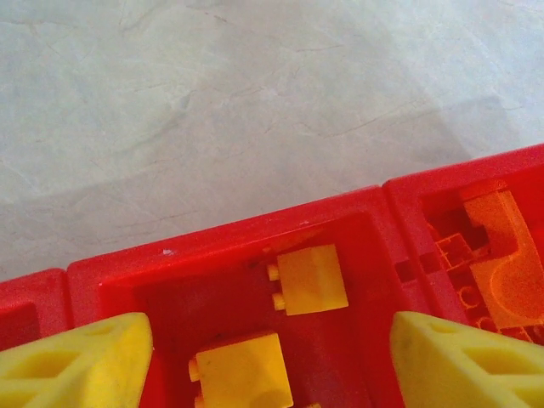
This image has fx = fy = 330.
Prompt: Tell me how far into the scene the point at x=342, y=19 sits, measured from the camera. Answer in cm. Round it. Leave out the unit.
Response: 25

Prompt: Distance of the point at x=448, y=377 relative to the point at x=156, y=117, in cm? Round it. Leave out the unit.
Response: 21

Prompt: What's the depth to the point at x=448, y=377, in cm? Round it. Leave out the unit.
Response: 7

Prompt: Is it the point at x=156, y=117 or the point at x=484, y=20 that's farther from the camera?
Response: point at x=484, y=20

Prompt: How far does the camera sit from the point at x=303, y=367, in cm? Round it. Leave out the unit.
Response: 18

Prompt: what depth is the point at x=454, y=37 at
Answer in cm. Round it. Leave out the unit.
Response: 25

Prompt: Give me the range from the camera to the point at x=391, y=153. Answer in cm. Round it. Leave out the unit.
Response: 22

